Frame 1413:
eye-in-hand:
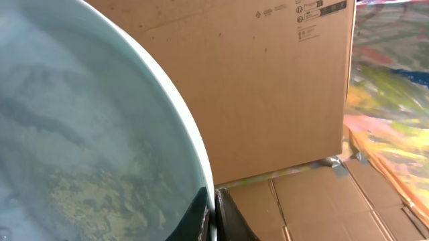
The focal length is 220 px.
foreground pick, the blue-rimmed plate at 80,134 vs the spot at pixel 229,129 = blue-rimmed plate at 80,134
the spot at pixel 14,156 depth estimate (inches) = 5
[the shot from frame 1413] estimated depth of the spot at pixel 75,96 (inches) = 5
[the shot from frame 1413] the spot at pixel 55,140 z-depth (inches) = 5
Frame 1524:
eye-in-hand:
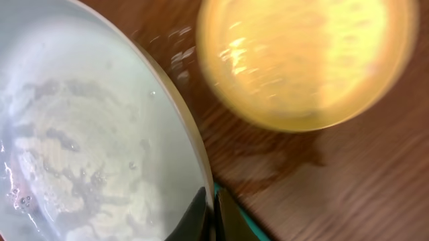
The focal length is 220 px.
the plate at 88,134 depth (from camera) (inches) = 5
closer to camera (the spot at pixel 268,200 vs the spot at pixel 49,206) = spot at pixel 49,206
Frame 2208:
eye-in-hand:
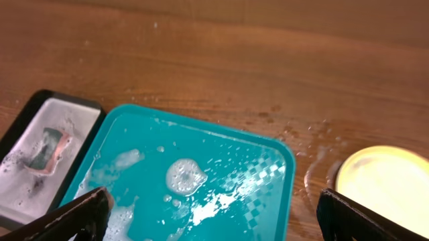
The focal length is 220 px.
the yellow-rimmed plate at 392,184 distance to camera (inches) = 15
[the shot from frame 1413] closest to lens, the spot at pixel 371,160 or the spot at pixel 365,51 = spot at pixel 371,160
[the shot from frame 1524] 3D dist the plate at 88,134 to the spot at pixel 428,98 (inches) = 12
